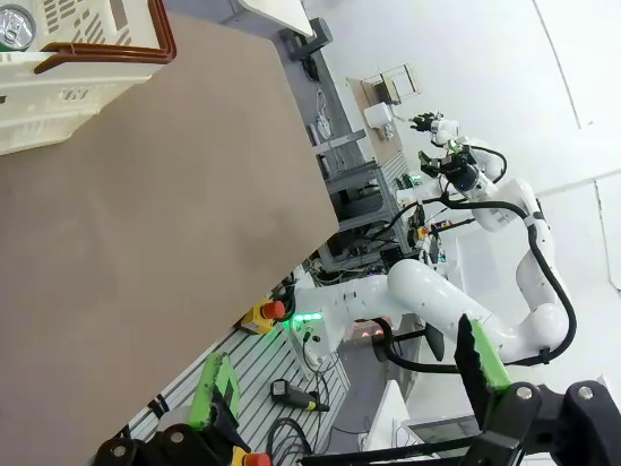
Q1. The Shopping basket at (26, 92) vs the point at (592, 111): is the first one nearer the camera? (Y/N)
A1. Y

Q2. The point at (276, 112) vs the point at (613, 209): is the first one nearer the camera? (Y/N)
A2. Y

Q3. The point at (541, 75) vs the point at (562, 325): is the first one nearer the camera? (Y/N)
A3. N

Q4. What distance separates the Shopping basket at (26, 92) from the point at (613, 209), in m? A rough figure will do.
A4. 5.0 m

Q5. The point at (605, 191) — depth, in m? A rough figure will do.
A5. 3.7 m

Q6. Checking: how far is the point at (525, 46) from my camera right now, in m? A rough figure will do.
A6. 3.7 m

